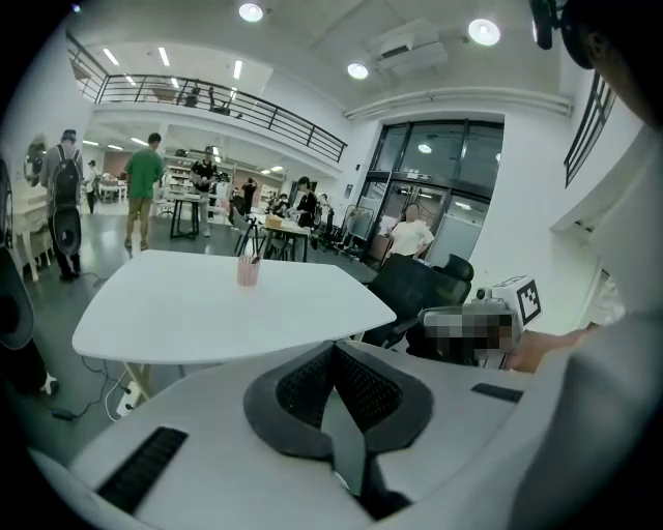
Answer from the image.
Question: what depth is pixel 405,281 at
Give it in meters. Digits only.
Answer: 1.16

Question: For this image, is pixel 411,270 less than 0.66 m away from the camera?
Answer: No

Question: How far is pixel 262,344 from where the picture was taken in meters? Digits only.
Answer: 0.36

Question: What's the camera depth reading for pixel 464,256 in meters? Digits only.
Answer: 2.61

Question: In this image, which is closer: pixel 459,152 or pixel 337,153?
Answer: pixel 459,152

